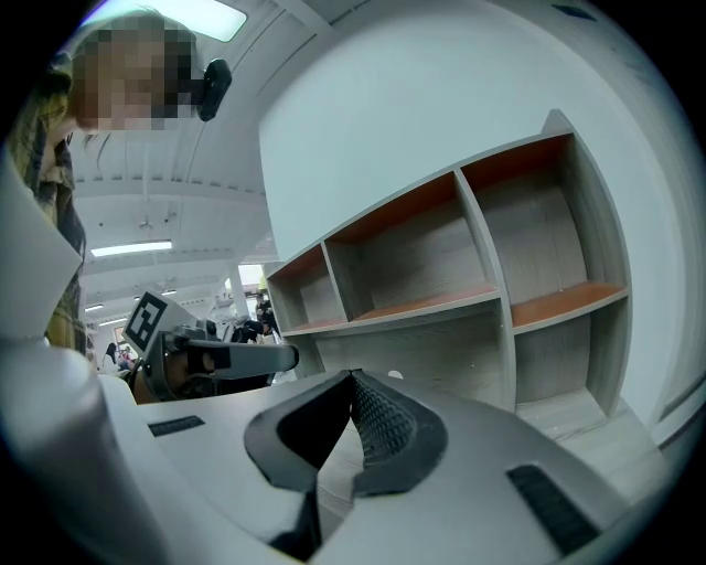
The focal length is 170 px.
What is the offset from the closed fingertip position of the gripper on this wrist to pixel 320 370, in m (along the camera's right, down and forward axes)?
(-0.127, 0.291, 0.516)

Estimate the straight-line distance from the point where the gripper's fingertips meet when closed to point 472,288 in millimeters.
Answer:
340

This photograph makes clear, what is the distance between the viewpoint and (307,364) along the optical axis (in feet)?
1.918

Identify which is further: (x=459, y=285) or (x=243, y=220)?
(x=243, y=220)

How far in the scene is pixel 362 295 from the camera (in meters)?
0.449

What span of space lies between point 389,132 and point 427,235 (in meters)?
0.332

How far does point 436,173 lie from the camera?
23.9 centimetres

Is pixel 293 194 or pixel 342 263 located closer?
pixel 342 263

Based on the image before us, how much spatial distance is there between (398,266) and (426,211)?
0.156 meters

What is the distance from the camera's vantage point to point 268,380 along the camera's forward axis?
5.95 inches

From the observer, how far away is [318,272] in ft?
1.940

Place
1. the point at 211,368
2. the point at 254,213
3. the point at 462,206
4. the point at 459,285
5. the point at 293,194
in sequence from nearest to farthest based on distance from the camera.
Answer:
the point at 211,368 < the point at 462,206 < the point at 459,285 < the point at 293,194 < the point at 254,213

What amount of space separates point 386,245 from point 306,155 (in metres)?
0.524

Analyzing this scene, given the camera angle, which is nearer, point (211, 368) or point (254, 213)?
point (211, 368)

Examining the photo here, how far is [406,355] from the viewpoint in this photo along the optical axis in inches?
17.50

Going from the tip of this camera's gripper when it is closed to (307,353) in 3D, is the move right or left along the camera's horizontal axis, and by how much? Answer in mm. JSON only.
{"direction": "left", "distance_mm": 171}

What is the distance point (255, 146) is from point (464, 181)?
2.144 metres

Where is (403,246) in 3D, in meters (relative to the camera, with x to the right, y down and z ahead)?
(0.128, -0.100, 0.416)

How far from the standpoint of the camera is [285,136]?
25.00 inches

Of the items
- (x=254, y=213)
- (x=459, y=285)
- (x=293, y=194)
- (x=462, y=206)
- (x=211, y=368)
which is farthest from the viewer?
(x=254, y=213)

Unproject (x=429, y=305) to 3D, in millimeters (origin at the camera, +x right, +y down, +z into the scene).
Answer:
(139, 37, 287)

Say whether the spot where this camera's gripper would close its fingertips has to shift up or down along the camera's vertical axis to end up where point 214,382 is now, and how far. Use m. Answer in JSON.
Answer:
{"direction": "down", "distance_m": 0.051}

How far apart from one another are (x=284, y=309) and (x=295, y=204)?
421 millimetres

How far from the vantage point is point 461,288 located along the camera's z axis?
13.62 inches

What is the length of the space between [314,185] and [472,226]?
531 mm

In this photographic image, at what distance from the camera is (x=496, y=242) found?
0.294m

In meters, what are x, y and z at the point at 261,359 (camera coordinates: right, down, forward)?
(-0.082, 0.066, 0.131)
